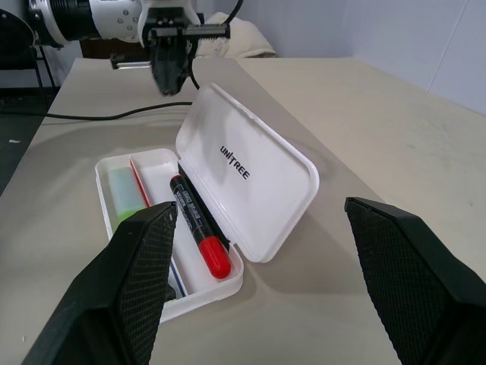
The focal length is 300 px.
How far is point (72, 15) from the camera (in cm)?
31.8
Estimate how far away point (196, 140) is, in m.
0.278
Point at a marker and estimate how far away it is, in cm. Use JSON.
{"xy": [211, 250], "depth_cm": 20.8}
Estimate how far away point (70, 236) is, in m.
0.229
